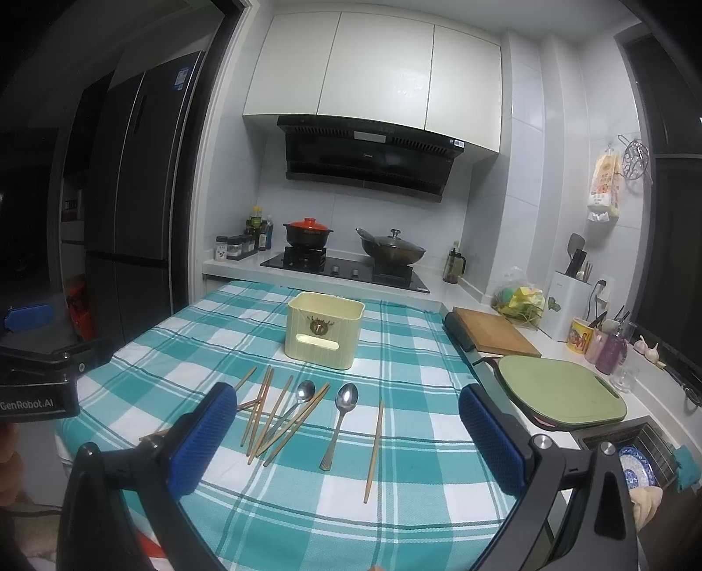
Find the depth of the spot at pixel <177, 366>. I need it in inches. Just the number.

18.7

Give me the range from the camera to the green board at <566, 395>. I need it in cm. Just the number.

42.3

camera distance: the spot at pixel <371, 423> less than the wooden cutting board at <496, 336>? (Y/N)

Y

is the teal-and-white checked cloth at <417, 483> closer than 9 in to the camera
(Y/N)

N

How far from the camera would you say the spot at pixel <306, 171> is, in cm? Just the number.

134.5

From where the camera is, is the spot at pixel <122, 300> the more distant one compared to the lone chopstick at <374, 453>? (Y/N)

Y

